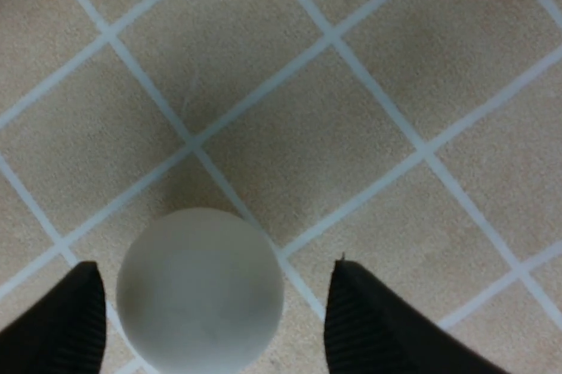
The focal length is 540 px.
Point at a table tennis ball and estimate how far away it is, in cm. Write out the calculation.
Location: (199, 283)
Edge pixels: (117, 291), (283, 291)
Size in pixels = 283 - 117 = 166 px
Physical size ~ 3.7 cm
Distance = focal length * physical size / size in pixels = 540 * 3.7 / 166 = 12.0 cm
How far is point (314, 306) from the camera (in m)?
0.146
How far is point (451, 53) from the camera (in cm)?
14.2
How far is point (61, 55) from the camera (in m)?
0.152
